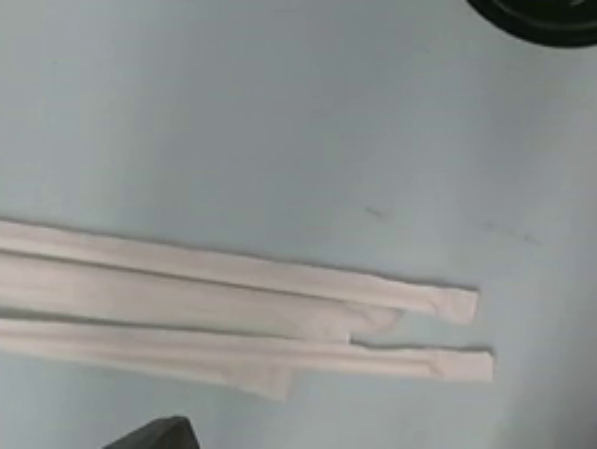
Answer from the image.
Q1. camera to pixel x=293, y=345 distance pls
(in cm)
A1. Depth: 37.6 centimeters.

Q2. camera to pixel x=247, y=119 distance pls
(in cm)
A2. Depth: 36.7 centimeters.

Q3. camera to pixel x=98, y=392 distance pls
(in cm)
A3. Depth: 39.6 centimeters.

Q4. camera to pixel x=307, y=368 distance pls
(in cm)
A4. Depth: 37.9 centimeters.

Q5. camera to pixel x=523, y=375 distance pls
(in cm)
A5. Depth: 36.4 centimeters.

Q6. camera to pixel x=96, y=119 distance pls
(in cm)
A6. Depth: 37.8 centimeters.

